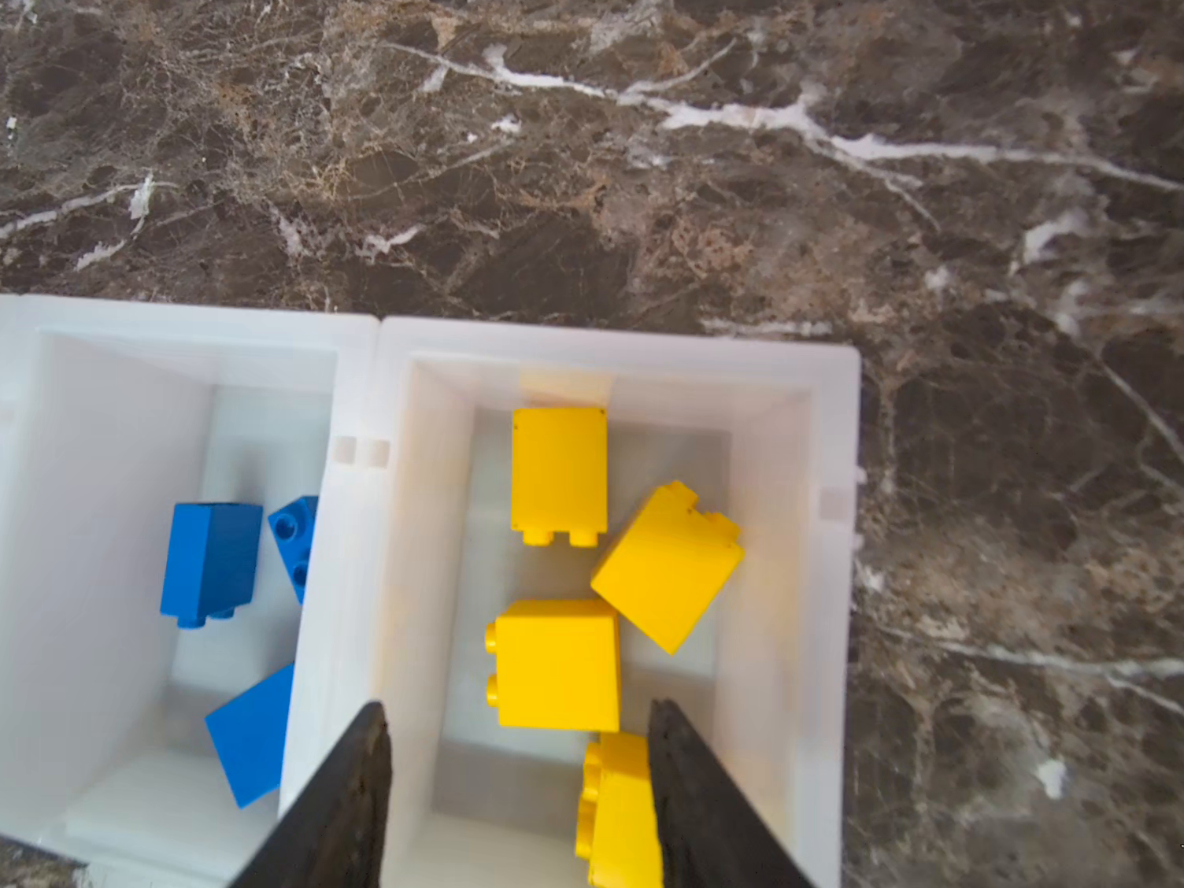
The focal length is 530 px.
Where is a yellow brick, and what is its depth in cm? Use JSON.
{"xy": [558, 489], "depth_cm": 17.6}
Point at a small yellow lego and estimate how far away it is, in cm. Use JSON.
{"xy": [664, 571], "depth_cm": 16.8}
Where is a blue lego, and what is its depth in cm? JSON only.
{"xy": [217, 531], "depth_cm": 20.0}
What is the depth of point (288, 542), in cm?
17.8
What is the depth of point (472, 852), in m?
0.183
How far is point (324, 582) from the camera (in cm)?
13.8
